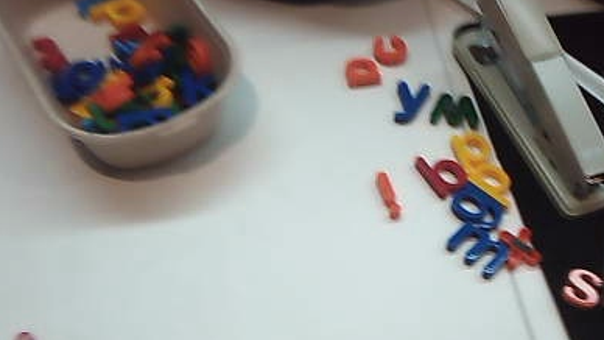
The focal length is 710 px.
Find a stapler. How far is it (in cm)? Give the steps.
Location: (511, 53)
Edges: (497, 115), (574, 78)
Size in pixels = √((574 - 497)² + (115 - 78)²) = 85 px
Physical size ≈ 5.6 cm
Depth = focal length · physical size / size in pixels = 710 · 5.6 / 85 = 46.8 cm
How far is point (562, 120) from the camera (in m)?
0.414
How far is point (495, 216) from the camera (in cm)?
42.5
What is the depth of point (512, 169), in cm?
44.8
